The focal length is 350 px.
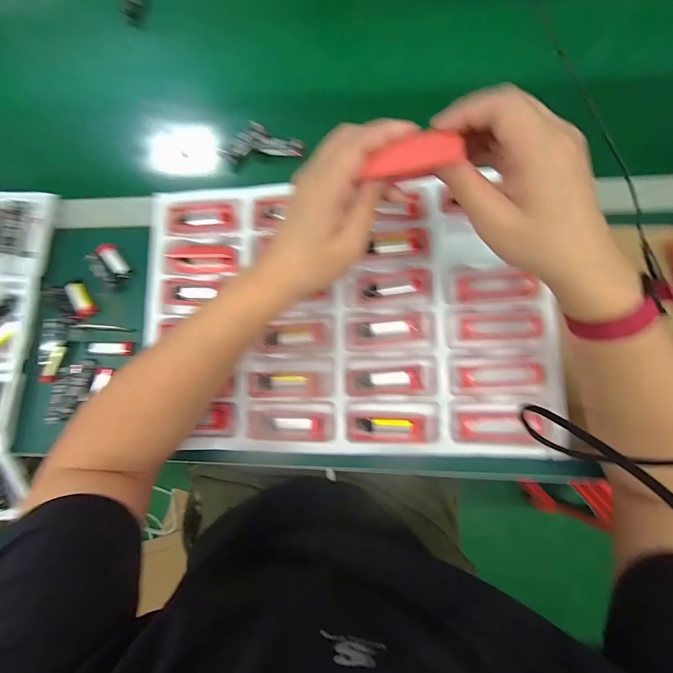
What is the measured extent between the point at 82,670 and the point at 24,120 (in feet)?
4.71

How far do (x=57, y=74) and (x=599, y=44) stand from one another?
1.16m

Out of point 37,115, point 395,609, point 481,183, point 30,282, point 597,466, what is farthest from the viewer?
point 37,115

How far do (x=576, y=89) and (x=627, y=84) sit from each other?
0.10 meters

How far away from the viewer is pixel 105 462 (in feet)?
0.93

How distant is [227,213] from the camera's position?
1.417ft

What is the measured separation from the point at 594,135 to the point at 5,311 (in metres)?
1.10

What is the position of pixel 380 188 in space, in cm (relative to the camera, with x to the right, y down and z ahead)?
(3.4, -11.3, 26.3)

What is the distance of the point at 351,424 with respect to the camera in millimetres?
373

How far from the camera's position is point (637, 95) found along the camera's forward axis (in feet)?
2.33

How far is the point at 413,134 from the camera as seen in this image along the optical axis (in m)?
0.24

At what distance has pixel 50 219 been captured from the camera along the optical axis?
458 mm

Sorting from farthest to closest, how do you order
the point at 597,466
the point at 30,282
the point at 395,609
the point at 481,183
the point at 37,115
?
the point at 37,115 > the point at 30,282 > the point at 597,466 > the point at 395,609 > the point at 481,183

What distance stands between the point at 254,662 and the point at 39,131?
1.47 metres

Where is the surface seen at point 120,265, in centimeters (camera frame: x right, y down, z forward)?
(-27.9, -9.2, 44.6)

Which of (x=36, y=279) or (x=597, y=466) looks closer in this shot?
(x=597, y=466)

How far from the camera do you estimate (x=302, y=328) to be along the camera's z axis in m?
0.40

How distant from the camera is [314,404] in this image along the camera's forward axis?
1.266 feet

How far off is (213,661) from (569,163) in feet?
1.16

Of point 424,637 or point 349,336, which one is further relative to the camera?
point 349,336

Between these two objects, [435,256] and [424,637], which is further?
[435,256]

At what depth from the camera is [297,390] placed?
1.284ft

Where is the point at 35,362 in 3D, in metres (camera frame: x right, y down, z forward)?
(-0.387, 0.033, 0.443)
